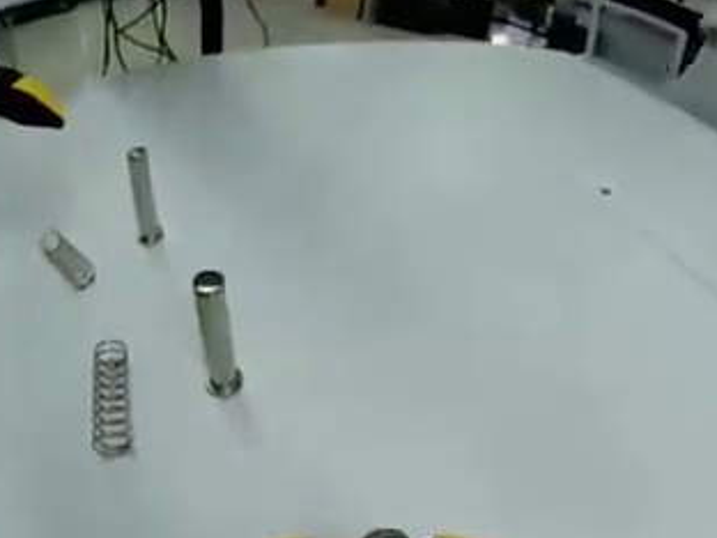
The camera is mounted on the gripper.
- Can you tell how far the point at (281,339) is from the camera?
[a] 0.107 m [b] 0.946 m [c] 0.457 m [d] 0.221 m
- [d] 0.221 m
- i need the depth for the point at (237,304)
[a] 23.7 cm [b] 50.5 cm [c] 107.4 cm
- [a] 23.7 cm
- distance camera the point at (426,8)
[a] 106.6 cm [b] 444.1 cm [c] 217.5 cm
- [b] 444.1 cm
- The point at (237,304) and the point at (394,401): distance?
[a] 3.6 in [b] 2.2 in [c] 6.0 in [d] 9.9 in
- [a] 3.6 in
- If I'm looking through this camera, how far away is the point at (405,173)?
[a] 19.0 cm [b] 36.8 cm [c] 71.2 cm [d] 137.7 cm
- [b] 36.8 cm
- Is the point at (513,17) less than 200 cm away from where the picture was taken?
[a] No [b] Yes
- [a] No
